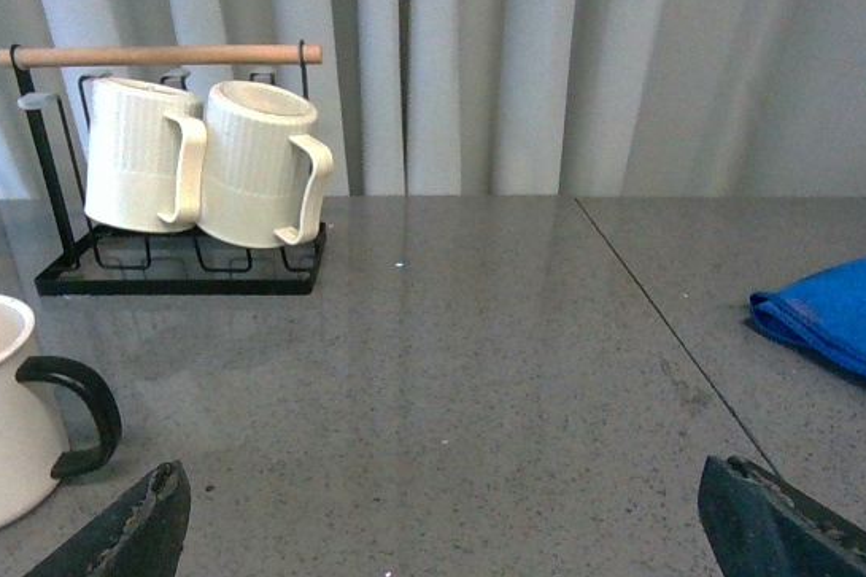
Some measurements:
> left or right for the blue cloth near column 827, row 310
right
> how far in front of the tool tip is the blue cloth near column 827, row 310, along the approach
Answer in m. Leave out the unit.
0.281
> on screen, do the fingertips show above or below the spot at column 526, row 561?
above
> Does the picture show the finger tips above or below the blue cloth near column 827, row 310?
below
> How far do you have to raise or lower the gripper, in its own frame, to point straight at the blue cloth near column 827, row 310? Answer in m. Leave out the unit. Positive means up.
-0.120
